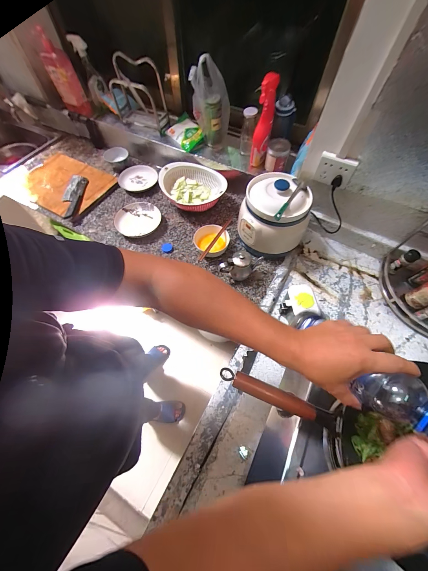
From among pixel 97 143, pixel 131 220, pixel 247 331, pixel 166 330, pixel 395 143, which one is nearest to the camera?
pixel 247 331

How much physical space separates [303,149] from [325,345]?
74.0cm

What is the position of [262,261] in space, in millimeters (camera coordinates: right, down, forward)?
(176, -88, 827)

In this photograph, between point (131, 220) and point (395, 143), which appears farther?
point (131, 220)

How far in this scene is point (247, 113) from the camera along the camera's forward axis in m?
0.791

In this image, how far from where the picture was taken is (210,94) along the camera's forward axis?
809 millimetres

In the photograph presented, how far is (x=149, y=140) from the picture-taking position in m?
0.970

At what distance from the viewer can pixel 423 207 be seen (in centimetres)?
66.5

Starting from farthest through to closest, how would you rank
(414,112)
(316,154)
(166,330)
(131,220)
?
(166,330) → (131,220) → (316,154) → (414,112)

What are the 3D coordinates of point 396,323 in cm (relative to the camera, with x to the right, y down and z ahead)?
(59.8, 12.4, 74.4)

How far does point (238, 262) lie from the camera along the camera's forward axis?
2.357 feet

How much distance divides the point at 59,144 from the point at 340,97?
1.215 metres

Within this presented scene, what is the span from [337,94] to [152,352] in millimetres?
1356

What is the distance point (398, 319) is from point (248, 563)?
2.626 ft

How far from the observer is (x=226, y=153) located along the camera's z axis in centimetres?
91.8

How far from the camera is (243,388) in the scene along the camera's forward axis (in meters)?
0.410

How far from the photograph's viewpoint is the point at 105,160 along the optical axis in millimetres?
1015

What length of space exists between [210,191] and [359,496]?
3.053 feet

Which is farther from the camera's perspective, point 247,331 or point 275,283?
point 275,283

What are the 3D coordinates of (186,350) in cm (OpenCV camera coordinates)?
(-16.7, 40.1, 139.4)

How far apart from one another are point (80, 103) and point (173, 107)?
1.374ft

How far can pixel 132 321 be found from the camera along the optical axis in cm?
138.7
